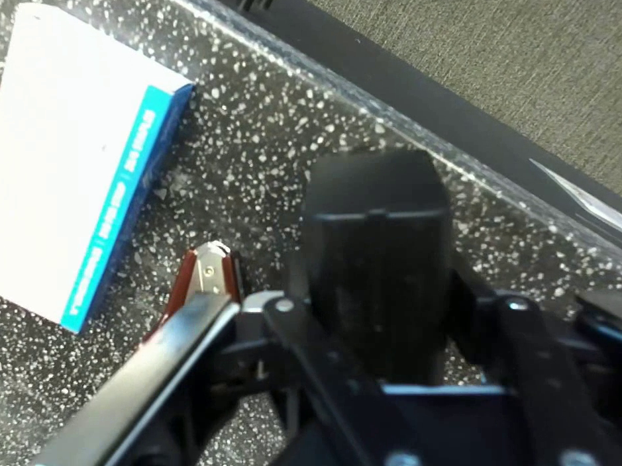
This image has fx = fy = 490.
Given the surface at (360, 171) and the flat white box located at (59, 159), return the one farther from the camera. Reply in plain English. That's the flat white box located at (59, 159).
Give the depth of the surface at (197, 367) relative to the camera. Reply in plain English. Around 9.9 centimetres.
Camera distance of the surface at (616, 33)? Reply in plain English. I'd say 91.5 centimetres.
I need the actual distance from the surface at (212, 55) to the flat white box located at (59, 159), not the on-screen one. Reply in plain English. Roughly 6.6 centimetres.
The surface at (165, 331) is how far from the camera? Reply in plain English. The surface at (165, 331) sits about 10.9 centimetres away.
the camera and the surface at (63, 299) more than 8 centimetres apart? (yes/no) Yes
